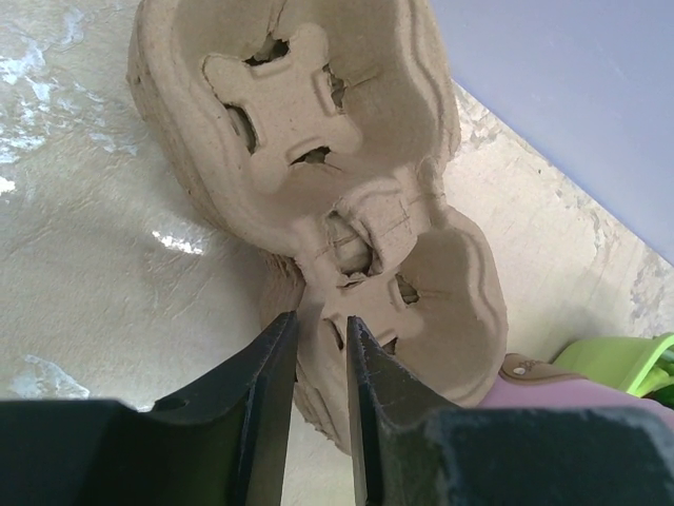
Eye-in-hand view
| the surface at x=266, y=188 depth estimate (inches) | 6.8 |
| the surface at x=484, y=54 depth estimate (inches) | 10.0 |
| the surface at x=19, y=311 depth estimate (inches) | 6.7 |
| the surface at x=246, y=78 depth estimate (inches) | 6.6 |
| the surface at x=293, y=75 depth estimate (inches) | 6.9 |
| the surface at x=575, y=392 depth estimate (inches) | 7.7 |
